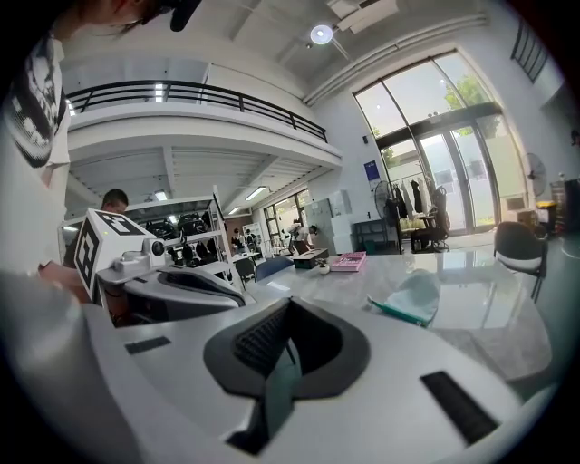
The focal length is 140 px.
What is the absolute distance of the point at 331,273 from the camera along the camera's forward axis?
0.695 metres

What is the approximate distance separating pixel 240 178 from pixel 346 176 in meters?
2.843

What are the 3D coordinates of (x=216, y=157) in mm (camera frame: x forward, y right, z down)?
(2205, -1378, -1342)

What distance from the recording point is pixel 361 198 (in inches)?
127.31

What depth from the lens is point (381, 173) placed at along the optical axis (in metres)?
2.744

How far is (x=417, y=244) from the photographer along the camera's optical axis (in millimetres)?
2068

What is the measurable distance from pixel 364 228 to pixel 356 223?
25.7cm

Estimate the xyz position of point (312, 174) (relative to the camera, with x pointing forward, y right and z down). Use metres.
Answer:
(4.104, 0.700, -1.718)

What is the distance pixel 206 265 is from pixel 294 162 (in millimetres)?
3015

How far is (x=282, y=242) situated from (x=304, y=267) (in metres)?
3.889

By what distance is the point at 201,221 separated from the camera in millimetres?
1406

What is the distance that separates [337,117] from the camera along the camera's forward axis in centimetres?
314.8

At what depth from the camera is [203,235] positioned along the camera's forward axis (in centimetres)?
132.1

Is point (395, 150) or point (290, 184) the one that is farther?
point (290, 184)

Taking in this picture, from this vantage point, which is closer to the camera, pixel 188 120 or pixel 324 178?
pixel 188 120

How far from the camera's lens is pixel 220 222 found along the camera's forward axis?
146.2cm

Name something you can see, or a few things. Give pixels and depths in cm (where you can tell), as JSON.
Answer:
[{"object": "book", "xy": [350, 261], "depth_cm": 71.6}, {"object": "pouch", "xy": [412, 297]}]

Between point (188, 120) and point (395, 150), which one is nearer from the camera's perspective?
point (188, 120)
